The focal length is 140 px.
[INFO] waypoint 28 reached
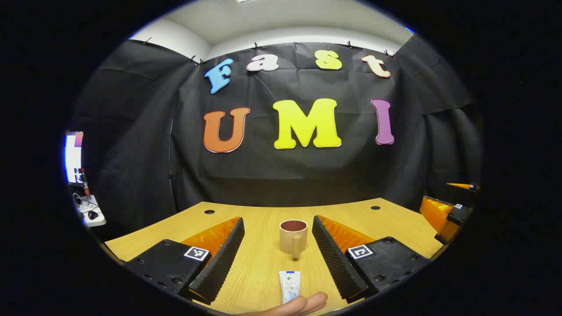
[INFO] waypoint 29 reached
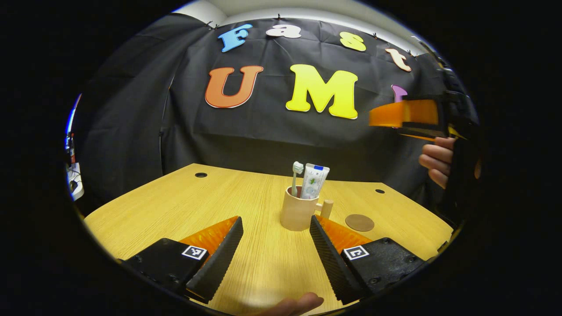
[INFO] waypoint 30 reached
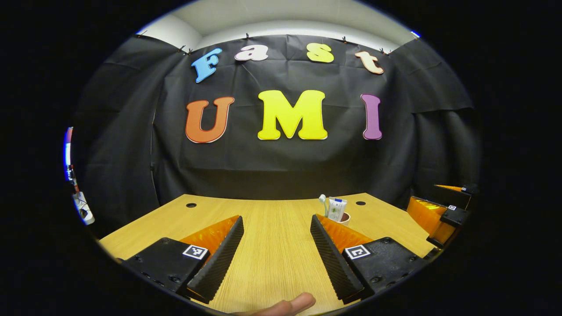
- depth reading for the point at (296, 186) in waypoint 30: 24.2 in
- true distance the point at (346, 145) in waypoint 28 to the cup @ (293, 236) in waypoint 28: 22.5 in
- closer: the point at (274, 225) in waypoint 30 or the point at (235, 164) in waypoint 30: the point at (274, 225) in waypoint 30
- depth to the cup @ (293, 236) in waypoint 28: 11.0 in
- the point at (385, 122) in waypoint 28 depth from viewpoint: 23.9 in
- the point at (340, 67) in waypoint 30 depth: 23.0 in
